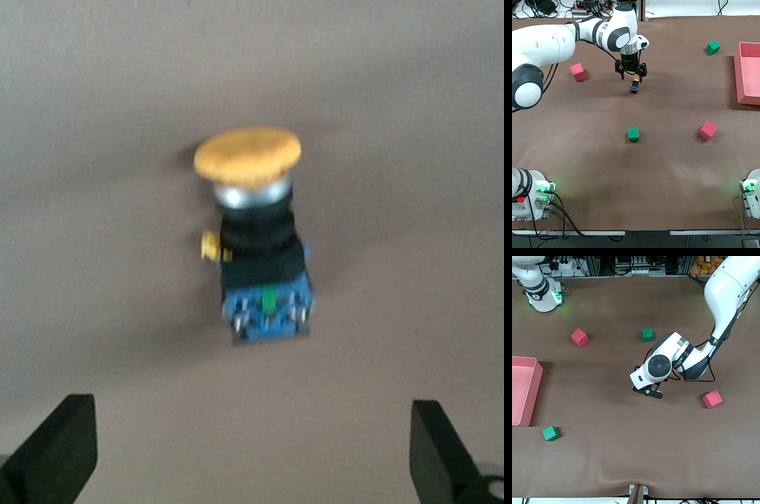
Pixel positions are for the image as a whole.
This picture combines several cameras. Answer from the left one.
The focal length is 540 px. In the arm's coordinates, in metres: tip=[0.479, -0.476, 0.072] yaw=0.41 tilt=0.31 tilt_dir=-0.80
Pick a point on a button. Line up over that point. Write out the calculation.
Button: at (253, 235)
Where the gripper would land: (245, 336)
Gap right in the picture ≈ 0.005 m
Gap up in the picture ≈ 0.042 m
Picture right, in the arm's axes = (cos(yaw), sin(yaw)) = (cos(0.41), sin(0.41)) = (0.917, 0.399)
Picture up, in the arm's axes = (-sin(yaw), cos(yaw)) = (-0.399, 0.917)
Move = gap right * picture right + gap up * picture up = 0.005 * (0.917, 0.399) + 0.042 * (-0.399, 0.917) = (-0.012, 0.041) m
Target = tip + move = (0.479, -0.476) + (-0.012, 0.041) = (0.467, -0.435) m
Length of the move = sqrt((-0.012)^2 + 0.041^2) = 0.043 m
Lined up before the move (within 0.02 m)? 0.043 >= 0.02, so no
